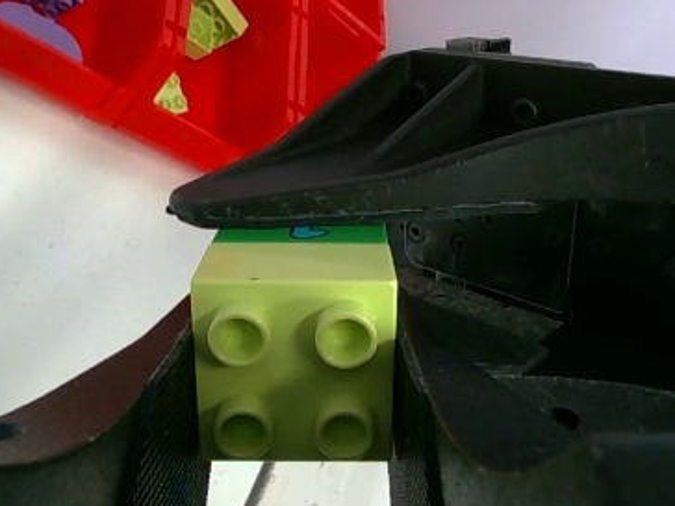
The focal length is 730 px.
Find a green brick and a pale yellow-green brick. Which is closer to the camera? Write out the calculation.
Green brick: at (297, 234), depth ≈ 13.1 cm
Pale yellow-green brick: at (297, 362), depth ≈ 10.7 cm
Comparison: 10.7 < 13.1
Answer: pale yellow-green brick
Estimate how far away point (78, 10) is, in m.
0.502
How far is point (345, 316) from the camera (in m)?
0.103
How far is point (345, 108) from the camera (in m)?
0.165
